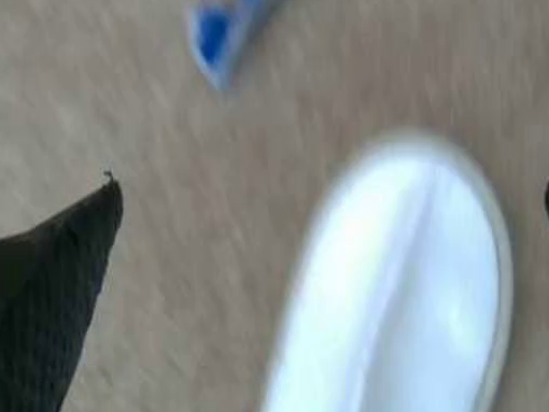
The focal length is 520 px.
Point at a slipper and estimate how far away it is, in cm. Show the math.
Pixel: (389, 356)
Endpoints: (282, 325), (496, 389)
Apparent span = √((496 − 282)² + (389 − 325)²) = 223 px
True span ≈ 10.4 cm
Distance from the camera = focal length × true span / apparent span = 520 × 10.4 / 223 = 24.3 cm
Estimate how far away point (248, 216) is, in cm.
31.2
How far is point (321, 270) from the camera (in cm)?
25.6
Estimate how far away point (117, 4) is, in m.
0.391
